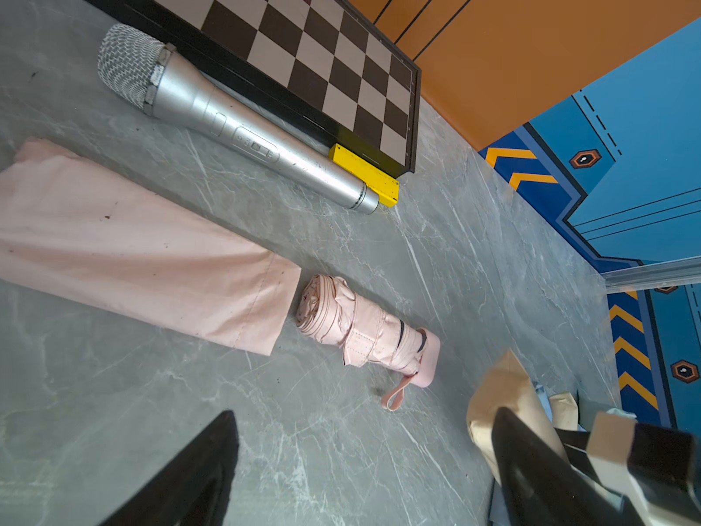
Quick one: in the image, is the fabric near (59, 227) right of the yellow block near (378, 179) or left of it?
Left.
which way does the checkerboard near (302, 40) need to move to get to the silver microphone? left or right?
Left.
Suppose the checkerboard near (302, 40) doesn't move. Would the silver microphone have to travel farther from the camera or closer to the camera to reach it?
Farther.
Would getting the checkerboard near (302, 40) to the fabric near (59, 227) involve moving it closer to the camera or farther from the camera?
Closer.
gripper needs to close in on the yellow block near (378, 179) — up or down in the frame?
Up.
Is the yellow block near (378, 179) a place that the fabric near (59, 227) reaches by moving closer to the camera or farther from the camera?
Farther.
